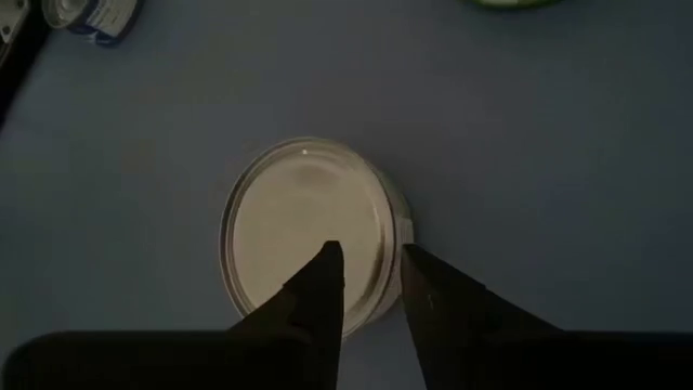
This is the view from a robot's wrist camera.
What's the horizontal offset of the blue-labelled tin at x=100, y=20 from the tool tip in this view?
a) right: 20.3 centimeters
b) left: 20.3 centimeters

b) left: 20.3 centimeters

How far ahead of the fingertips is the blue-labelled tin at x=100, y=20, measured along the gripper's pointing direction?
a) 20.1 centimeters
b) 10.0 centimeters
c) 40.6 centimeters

a) 20.1 centimeters

